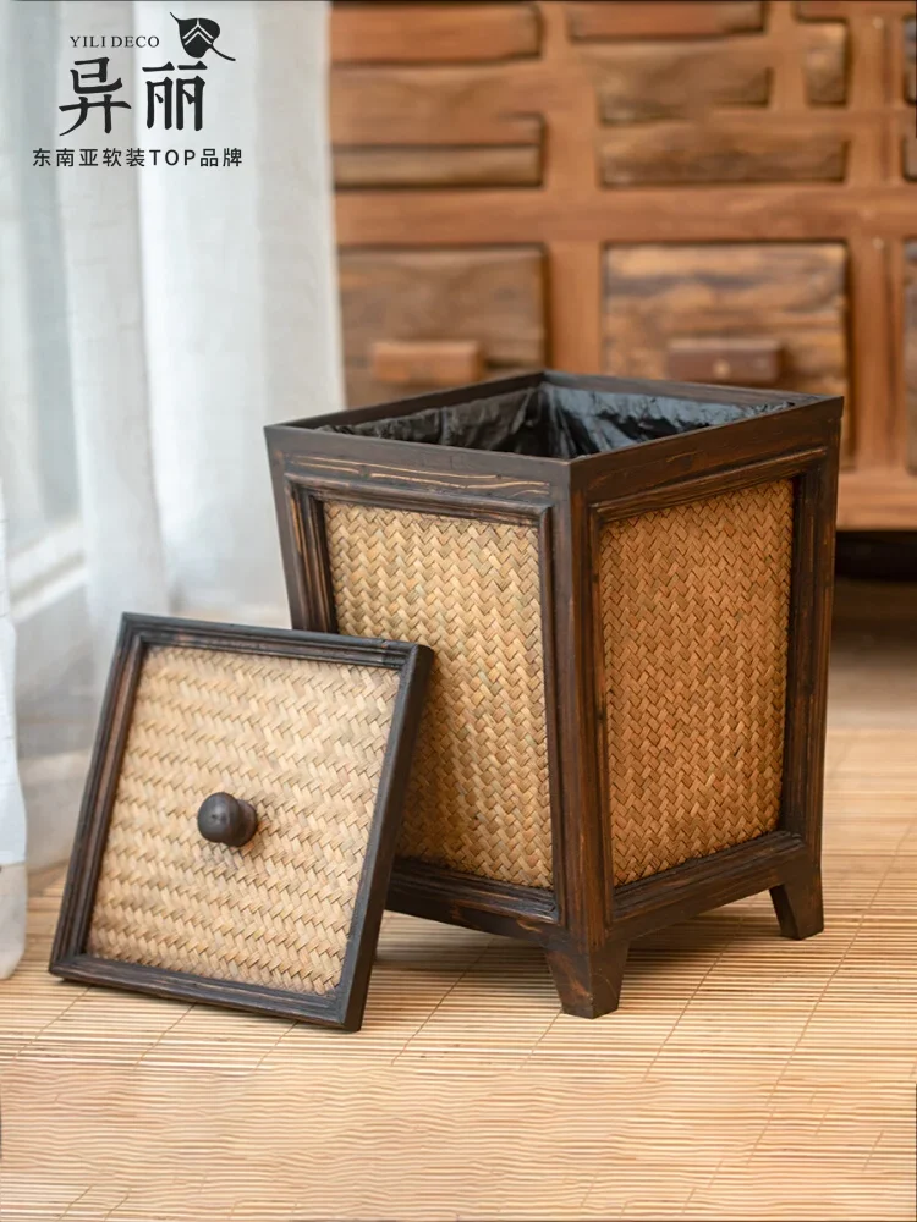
(1) Give the depth of the woven rattan wastebasket relative to the camera. Use metres. Number only.
Solution: 1.49
(2) Between the spot at [219, 601] and the dark wood lid frame seen at [234, 816], which is at greater depth?
Solution: spot at [219, 601]
(3) Okay, the dark wood trash bin frame seen at [569, 647] versus the spot at [179, 485]: which one's closer to the camera?
Solution: dark wood trash bin frame seen at [569, 647]
